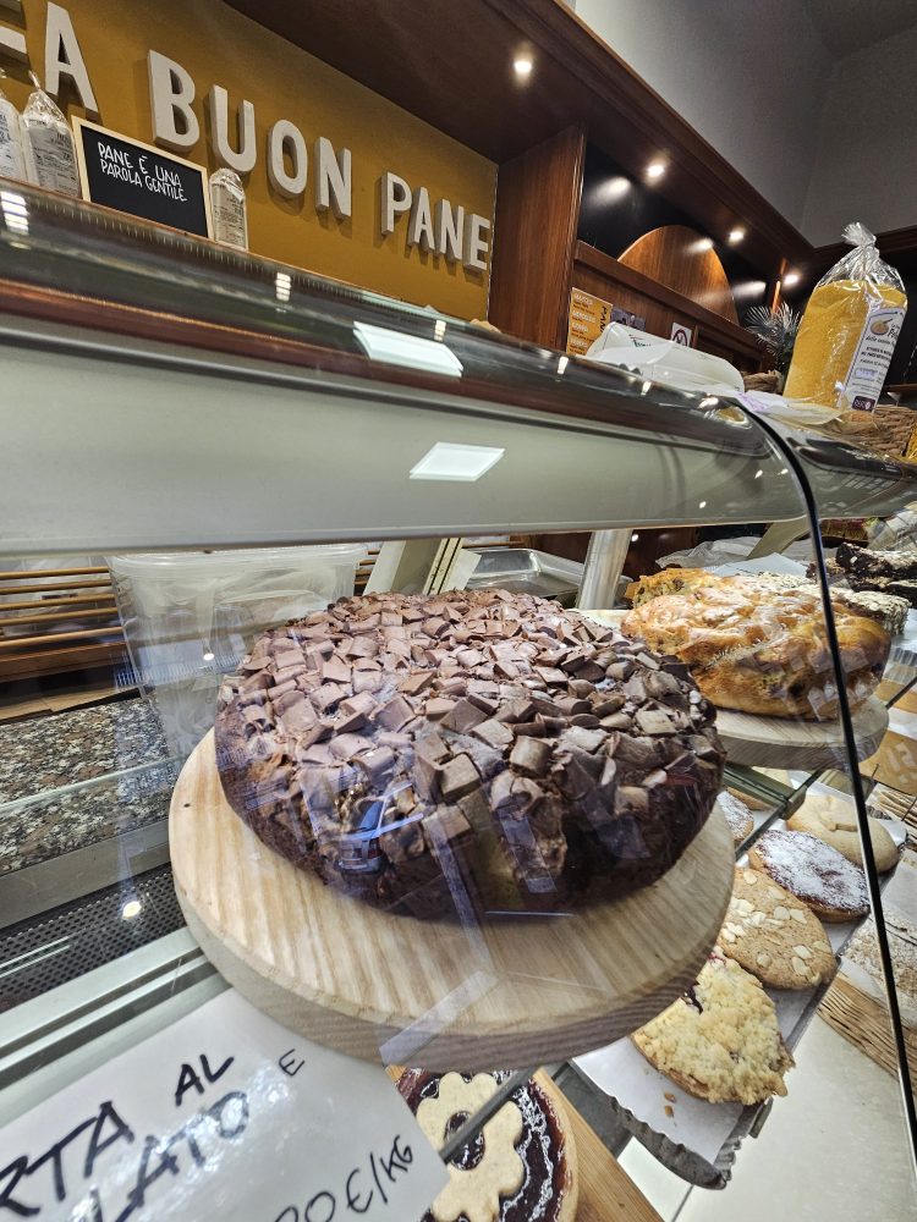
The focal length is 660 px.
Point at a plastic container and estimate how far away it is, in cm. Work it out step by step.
Pixel: (214, 617)
Edge pixels: (133, 669), (361, 544)
Apparent span = √((361 − 133)² + (669 − 544)²) = 260 px
True span ≈ 21.7 cm
Distance = focal length × true span / apparent span = 660 × 21.7 / 260 = 55.1 cm
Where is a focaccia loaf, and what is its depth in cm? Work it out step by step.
Pixel: (758, 643)
Edge pixels: (629, 592), (878, 680)
Apparent span = √((878 − 629)² + (680 − 592)²) = 264 px
True span ≈ 23.2 cm
Distance = focal length × true span / apparent span = 660 × 23.2 / 264 = 58.0 cm
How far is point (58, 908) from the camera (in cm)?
36.7
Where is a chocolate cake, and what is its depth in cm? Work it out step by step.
Pixel: (468, 752)
Edge pixels: (215, 730), (718, 777)
Apparent span = √((718 − 215)² + (777 − 730)²) = 505 px
True span ≈ 27.1 cm
Distance = focal length × true span / apparent span = 660 × 27.1 / 505 = 35.4 cm
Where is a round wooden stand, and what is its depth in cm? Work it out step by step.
Pixel: (438, 963)
Edge pixels: (188, 919), (687, 983)
Apparent span = √((687 − 188)² + (983 − 919)²) = 503 px
True span ≈ 25.1 cm
Distance = focal length × true span / apparent span = 660 × 25.1 / 503 = 32.9 cm
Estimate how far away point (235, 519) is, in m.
0.258
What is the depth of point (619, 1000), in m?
0.324
